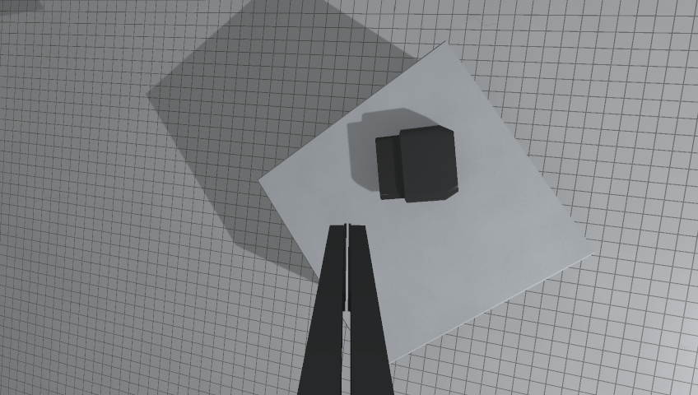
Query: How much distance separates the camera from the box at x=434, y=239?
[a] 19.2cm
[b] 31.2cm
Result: a
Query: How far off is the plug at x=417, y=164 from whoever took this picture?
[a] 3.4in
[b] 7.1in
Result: b
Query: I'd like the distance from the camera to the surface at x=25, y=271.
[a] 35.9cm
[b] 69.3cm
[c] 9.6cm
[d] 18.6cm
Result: a
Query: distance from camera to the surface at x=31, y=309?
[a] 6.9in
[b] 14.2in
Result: b
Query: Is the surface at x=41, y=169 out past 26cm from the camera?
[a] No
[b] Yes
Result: b
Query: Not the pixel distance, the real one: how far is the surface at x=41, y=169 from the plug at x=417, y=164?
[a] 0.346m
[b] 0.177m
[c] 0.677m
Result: a
